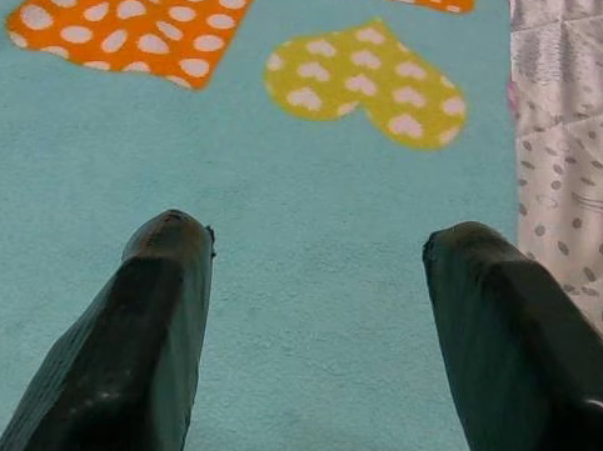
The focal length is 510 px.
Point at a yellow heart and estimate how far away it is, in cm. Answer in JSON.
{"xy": [367, 76], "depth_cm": 33.2}
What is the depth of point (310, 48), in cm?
34.4
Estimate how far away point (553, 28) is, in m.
0.404
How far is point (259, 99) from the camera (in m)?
0.305
